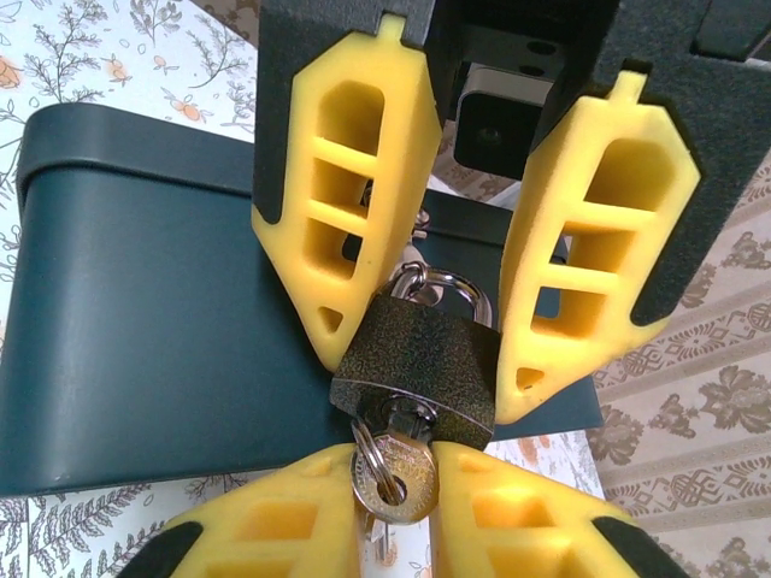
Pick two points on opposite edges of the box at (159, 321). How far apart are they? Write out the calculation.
Real size ≈ 7.5 cm
Edge pixels: (136, 115), (177, 477)
Size in pixels = √((177 − 136)² + (477 − 115)²) = 364 px
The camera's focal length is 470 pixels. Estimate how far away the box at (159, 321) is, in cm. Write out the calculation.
Depth = focal length × real size ÷ size in pixels = 470 × 7.5 ÷ 364 = 9.7 cm
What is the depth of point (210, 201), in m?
0.106
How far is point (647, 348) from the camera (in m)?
0.548
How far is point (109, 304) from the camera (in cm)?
8.8
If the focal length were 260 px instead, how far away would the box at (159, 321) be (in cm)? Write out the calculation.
Depth = focal length × real size ÷ size in pixels = 260 × 7.5 ÷ 364 = 5.4 cm
